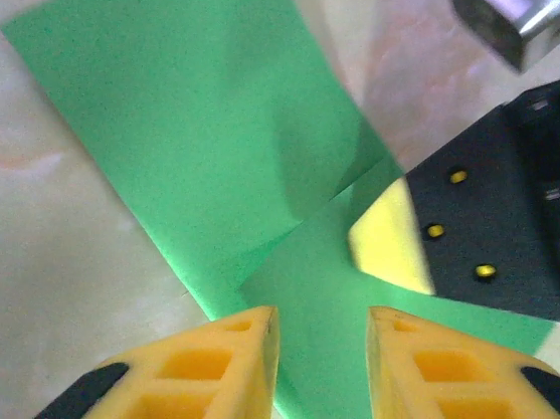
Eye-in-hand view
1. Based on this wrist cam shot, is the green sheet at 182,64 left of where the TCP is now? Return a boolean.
true
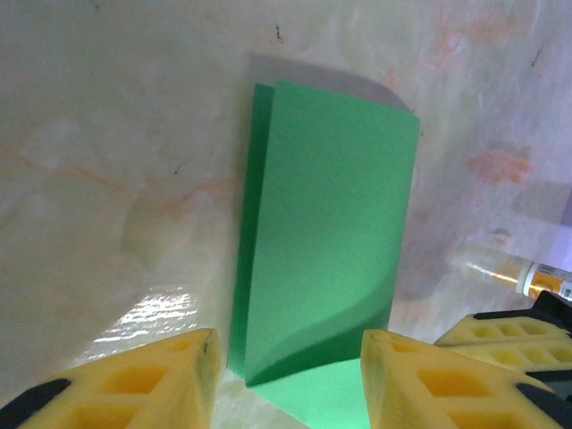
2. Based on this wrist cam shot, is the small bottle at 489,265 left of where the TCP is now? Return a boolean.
false
